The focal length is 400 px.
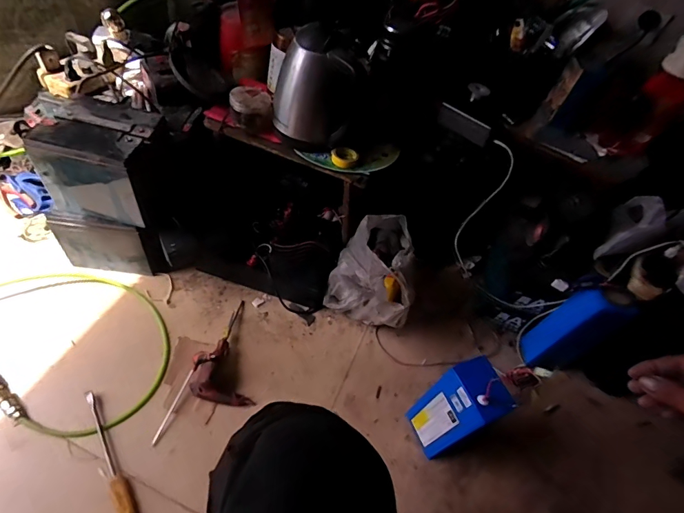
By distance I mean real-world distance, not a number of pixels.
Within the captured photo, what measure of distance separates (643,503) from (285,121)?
4.068 ft

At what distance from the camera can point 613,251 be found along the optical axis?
0.929 metres

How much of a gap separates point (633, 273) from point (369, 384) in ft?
2.091

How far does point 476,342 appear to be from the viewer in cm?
102.3

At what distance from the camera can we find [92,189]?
0.764 m

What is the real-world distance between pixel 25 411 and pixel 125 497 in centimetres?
25.4

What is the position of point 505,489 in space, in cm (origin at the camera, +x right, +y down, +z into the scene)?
(33.3, 47.4, 81.9)

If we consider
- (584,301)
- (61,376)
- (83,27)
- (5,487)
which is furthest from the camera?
(83,27)

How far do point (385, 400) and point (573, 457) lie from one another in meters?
0.513

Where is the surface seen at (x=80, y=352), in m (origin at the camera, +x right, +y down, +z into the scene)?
(-0.532, 0.196, 0.819)

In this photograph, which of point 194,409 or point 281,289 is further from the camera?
point 281,289

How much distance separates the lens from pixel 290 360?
887 mm

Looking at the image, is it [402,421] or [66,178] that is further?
[402,421]

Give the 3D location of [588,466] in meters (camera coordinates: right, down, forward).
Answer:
(0.598, 0.509, 0.976)

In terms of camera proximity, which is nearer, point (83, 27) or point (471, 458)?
point (471, 458)

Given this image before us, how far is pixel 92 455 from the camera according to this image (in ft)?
2.338

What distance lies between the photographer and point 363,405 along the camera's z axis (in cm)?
85.4

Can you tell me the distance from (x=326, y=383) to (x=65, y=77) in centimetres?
83.0

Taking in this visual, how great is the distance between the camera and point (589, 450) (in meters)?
0.984

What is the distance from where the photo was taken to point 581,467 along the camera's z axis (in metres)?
0.976

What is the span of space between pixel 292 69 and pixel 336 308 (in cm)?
51.3

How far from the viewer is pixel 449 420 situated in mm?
709

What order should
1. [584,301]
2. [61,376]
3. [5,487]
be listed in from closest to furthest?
[5,487] < [61,376] < [584,301]
